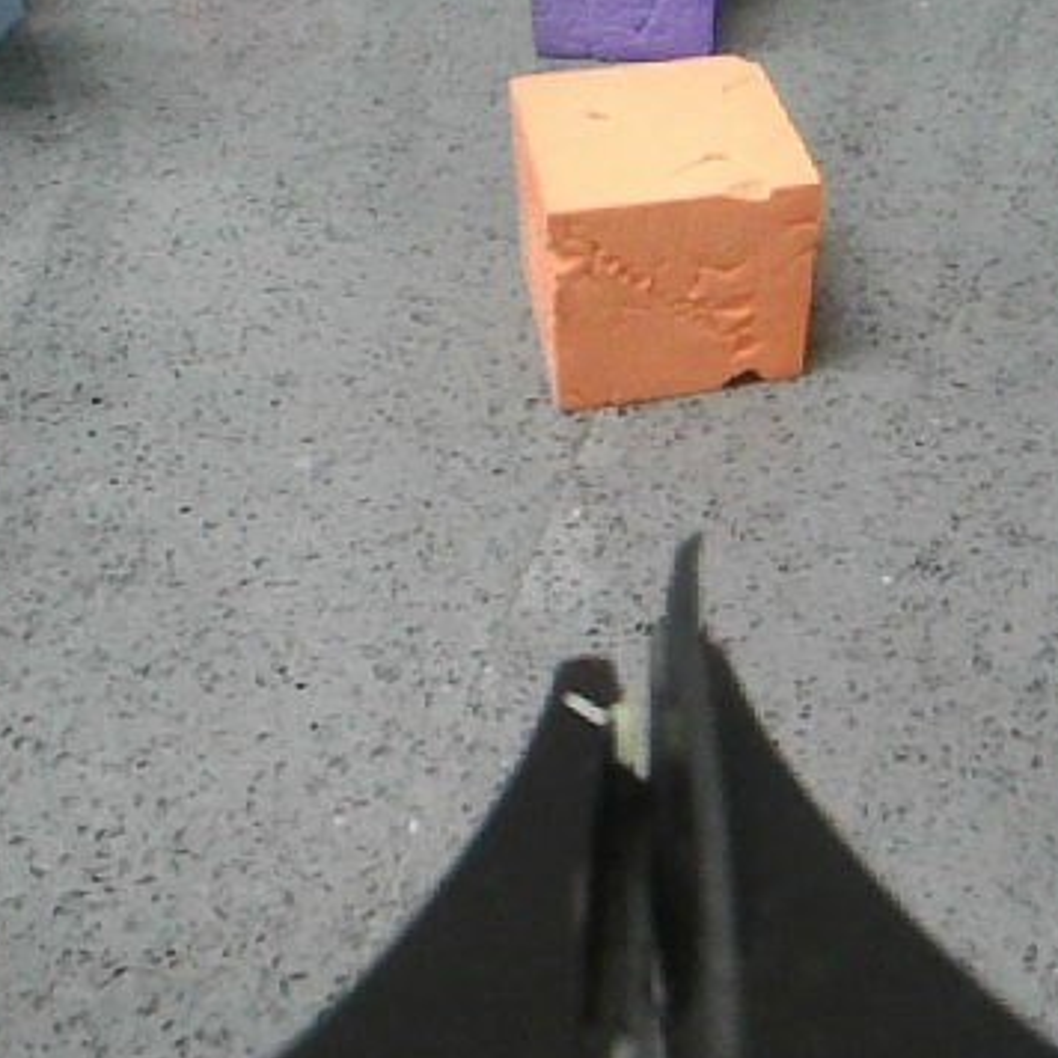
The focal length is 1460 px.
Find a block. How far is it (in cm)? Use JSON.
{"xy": [670, 188], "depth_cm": 32.4}
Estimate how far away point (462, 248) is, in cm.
40.8
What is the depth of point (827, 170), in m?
0.434
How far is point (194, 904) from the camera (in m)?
0.263
